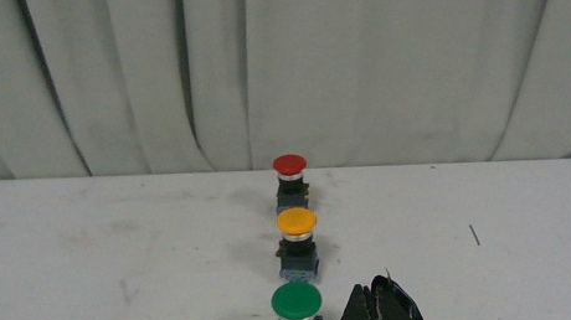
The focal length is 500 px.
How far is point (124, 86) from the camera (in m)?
0.603
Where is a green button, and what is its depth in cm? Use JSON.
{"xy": [297, 300], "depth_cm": 36.9}
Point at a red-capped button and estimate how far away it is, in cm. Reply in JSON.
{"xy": [288, 164], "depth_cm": 55.3}
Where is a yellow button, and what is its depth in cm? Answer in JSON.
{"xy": [297, 221], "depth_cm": 45.7}
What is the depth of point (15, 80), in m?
0.592
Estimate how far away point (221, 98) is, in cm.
61.0
